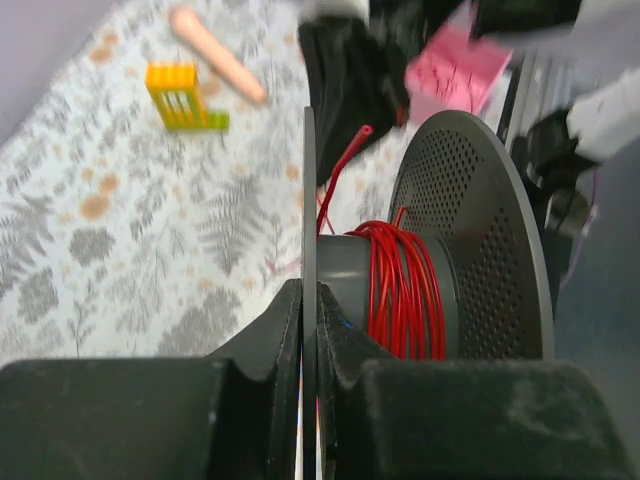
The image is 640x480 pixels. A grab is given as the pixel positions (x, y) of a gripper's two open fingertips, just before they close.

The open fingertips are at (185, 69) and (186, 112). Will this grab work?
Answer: Yes

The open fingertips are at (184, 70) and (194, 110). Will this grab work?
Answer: Yes

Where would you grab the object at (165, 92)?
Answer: [[145, 88], [207, 88]]

